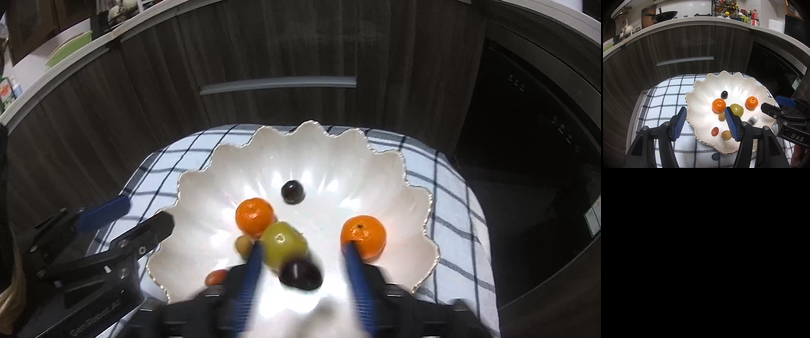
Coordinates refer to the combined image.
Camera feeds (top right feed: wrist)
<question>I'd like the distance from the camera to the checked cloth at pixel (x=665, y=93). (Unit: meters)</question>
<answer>Its depth is about 0.301 m.</answer>
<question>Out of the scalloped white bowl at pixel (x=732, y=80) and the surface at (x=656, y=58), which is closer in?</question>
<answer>The closer one is the scalloped white bowl at pixel (x=732, y=80).</answer>
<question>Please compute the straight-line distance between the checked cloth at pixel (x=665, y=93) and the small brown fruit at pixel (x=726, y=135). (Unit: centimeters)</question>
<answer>I get 27.4 cm.</answer>
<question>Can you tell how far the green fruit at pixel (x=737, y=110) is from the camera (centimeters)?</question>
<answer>19.8 cm.</answer>
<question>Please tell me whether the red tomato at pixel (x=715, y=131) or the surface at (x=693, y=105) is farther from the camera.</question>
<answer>The more distant is the surface at (x=693, y=105).</answer>
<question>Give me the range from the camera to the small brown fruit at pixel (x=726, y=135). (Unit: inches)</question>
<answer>Its depth is about 6.6 in.</answer>
